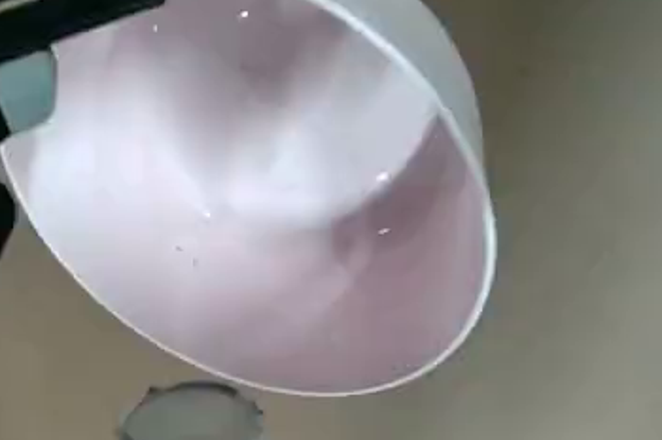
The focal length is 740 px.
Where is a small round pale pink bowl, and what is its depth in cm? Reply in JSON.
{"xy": [250, 172], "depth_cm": 24.7}
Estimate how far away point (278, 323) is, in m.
0.22
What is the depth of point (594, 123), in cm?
36.8
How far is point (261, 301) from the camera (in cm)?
22.9
